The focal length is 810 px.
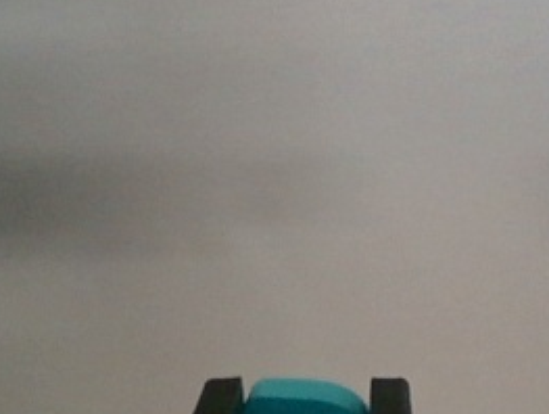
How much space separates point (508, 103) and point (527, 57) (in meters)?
0.021

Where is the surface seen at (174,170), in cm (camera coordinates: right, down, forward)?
(-4.2, -1.6, 34.9)

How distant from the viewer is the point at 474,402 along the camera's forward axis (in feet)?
1.266

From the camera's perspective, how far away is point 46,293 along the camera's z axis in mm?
374

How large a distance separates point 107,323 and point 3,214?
0.066 m

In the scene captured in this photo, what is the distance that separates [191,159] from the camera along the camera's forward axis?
34.6 cm

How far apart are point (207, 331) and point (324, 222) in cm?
7.5

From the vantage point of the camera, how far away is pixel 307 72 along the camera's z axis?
329mm

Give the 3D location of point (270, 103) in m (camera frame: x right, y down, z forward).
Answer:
(-0.001, -0.043, 0.335)

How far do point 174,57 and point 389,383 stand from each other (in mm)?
207

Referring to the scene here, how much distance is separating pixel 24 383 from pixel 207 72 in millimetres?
171

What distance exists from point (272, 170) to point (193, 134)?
0.036 meters

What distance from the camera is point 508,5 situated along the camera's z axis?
314mm

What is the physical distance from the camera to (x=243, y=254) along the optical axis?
0.362m

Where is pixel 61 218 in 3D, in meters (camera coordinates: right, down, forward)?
(-0.090, 0.004, 0.360)

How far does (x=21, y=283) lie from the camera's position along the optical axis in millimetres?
372

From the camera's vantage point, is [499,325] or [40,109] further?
[499,325]

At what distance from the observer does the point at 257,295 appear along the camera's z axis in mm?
370

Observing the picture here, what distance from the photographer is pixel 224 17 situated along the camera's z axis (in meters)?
0.323
